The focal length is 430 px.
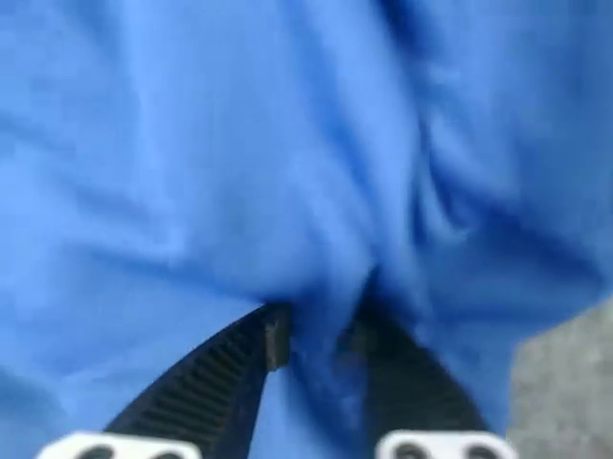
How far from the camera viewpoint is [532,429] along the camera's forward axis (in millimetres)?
137

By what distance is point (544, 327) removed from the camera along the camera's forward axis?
0.383 ft

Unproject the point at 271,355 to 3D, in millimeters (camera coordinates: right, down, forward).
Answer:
(-12, 34, 117)

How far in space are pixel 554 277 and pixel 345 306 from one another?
0.179 ft

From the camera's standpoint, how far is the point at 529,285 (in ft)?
0.372

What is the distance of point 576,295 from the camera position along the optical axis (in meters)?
0.113

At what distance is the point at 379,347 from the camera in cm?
10.4

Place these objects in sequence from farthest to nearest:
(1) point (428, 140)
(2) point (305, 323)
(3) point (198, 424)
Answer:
1. (2) point (305, 323)
2. (1) point (428, 140)
3. (3) point (198, 424)

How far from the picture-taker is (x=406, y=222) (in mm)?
108

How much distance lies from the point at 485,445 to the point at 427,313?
45 mm

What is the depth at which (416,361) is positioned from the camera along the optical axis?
0.099 m

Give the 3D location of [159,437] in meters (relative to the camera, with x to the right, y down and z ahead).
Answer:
(-0.027, 0.037, 0.076)

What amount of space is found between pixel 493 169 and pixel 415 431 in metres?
0.061

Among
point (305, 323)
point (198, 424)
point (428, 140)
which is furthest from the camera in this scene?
point (305, 323)

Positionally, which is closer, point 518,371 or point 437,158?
point 437,158

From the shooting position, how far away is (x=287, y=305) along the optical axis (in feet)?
0.406

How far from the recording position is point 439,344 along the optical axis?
0.121 meters

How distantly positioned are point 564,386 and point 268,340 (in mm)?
91

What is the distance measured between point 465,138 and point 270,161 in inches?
1.85

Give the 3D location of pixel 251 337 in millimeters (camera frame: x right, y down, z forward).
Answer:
(-16, 27, 109)

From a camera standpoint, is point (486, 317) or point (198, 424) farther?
point (486, 317)

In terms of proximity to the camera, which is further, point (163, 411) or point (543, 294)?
point (543, 294)

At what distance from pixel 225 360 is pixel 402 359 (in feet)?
0.134
